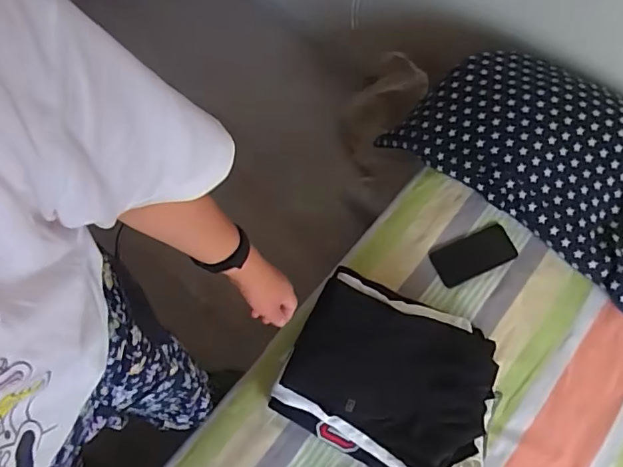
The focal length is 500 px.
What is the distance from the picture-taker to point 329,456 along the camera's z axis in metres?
0.847

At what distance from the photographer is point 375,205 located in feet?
4.835

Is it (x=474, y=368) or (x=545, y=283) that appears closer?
(x=474, y=368)

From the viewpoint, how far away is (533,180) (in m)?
0.975

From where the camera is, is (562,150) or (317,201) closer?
(562,150)

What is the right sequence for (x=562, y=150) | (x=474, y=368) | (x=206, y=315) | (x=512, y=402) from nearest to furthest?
1. (x=474, y=368)
2. (x=512, y=402)
3. (x=562, y=150)
4. (x=206, y=315)

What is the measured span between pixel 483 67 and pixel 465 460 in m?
0.784

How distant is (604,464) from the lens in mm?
870

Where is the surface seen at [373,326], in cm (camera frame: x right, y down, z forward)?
(9.8, 14.8, 78.8)

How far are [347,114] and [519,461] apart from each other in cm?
103.7

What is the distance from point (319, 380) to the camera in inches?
30.78

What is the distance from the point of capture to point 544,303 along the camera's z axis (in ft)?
3.151

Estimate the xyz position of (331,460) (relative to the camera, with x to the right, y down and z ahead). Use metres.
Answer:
(0.034, 0.385, 0.845)

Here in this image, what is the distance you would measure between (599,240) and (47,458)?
0.966 m

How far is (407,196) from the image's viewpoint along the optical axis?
106.5 centimetres

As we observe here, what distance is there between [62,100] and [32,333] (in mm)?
146

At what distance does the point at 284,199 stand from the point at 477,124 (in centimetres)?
62.6

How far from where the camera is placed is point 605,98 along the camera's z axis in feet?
3.394

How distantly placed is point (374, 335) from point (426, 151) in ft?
1.487

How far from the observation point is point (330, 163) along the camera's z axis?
1485 millimetres

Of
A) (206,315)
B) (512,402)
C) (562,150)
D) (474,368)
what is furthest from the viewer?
(206,315)

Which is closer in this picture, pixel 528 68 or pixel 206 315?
pixel 528 68

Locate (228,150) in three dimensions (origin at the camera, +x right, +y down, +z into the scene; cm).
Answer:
(-6.2, -6.2, 37.1)
